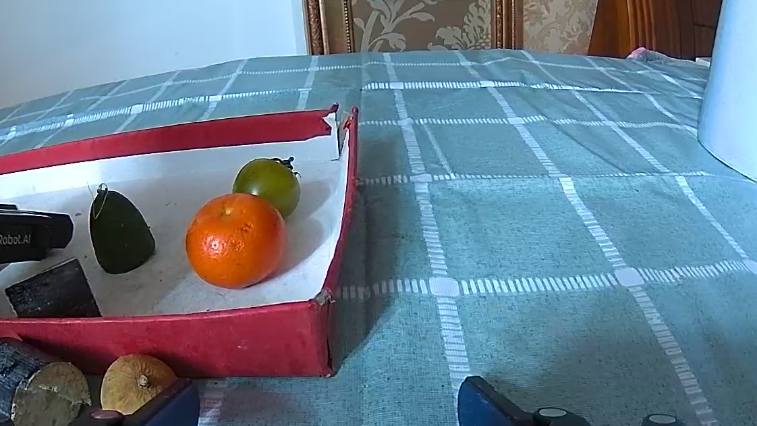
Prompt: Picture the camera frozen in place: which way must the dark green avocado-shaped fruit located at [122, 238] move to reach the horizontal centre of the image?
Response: Right.

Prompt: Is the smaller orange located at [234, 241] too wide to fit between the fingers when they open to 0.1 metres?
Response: No.

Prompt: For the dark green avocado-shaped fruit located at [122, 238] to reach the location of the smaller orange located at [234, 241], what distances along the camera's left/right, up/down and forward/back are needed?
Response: Right by 0.062 metres; down by 0.003 metres; back by 0.027 metres.

